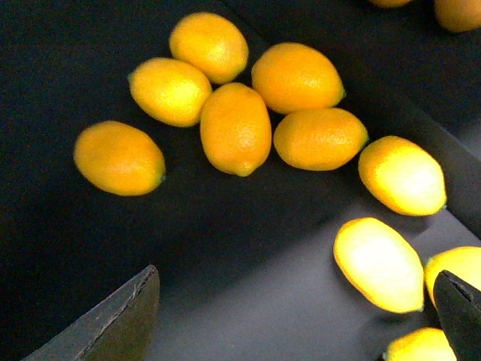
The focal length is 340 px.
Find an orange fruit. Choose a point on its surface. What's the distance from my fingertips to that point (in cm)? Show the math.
Where the fingertips would meet: pixel (295, 280), depth ~ 10.0 cm
Orange fruit: pixel (116, 155), depth ~ 29.3 cm
Forward = object depth - fingertip depth = 29.3 - 10.0 = 19.3 cm
Right of the fingertips ~ -14.2 cm
Down from the fingertips ~ -6.6 cm
Straight-line distance = sqrt(forward**2 + right**2 + down**2) = sqrt(19.3**2 + (-14.2)**2 + (-6.6)**2) = 24.9 cm
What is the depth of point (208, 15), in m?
0.34
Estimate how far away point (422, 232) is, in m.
0.29
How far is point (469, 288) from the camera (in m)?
0.09
